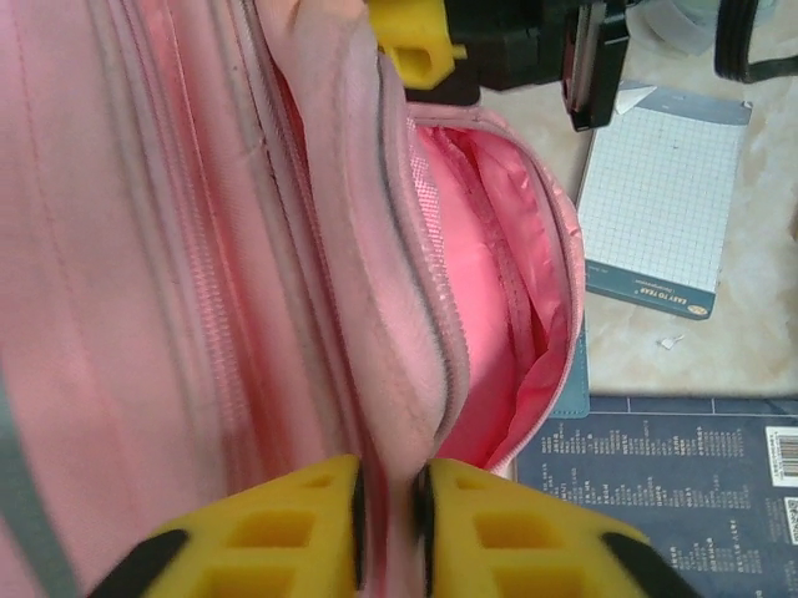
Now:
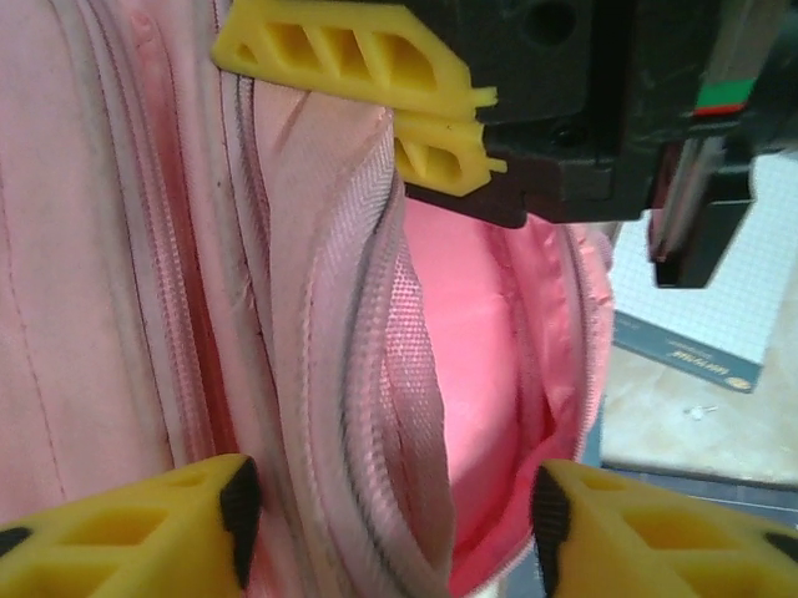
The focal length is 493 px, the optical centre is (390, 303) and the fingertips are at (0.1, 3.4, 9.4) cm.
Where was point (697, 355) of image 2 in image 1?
[660, 290]
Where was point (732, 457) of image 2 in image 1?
[703, 378]
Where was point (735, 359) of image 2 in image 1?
[692, 290]
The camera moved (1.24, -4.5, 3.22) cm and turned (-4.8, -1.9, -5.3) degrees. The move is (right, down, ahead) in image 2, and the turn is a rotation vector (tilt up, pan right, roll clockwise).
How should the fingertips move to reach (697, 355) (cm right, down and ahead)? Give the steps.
Same point in image 1: (660, 290)
Lens distortion: small
Corrected for the turn = (660, 290) rotated by (4.8, 1.9, 5.3) degrees = (685, 274)
Parallax in y = 274 − 355 = -81 px
Pixels from centre = 274 − 303 = -29 px
Depth = (focal length × move down − pixels from centre × move ahead) / parallax = (493 × (-4.5) − (-29) × 3.22) / (-81) = (-2218.5 − (-93.38)) / (-81) = -2125.12 / (-81) = 26.2 cm
Right of the camera ≈ 16.5 cm
Down from the camera ≈ 2.8 cm
Offset = (right, down, depth) − fingertips = (16.5, 2.8, 26.2) − (0.1, 3.4, 9.4) = (16.4, -0.6, 16.8) cm
Is that point where the fingertips would close? no
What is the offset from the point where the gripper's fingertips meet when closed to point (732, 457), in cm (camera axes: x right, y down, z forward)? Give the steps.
Same point in image 1: (703, 378)
Lens distortion: small
Corrected for the turn = (703, 378) rotated by (4.8, 1.9, 5.3) degrees = (716, 367)
Parallax in y = 367 − 457 = -90 px
Pixels from centre = 367 − 303 = 64 px
Depth = (focal length × move down − pixels from centre × move ahead) / parallax = (493 × (-4.5) − 64 × 3.22) / (-90) = (-2218.5 − 206.08) / (-90) = -2424.58 / (-90) = 26.9 cm
Right of the camera ≈ 18.9 cm
Down from the camera ≈ 8.6 cm
Offset = (right, down, depth) − fingertips = (18.9, 8.6, 26.9) − (0.1, 3.4, 9.4) = (18.8, 5.2, 17.5) cm
Is that point where the fingertips would close? no
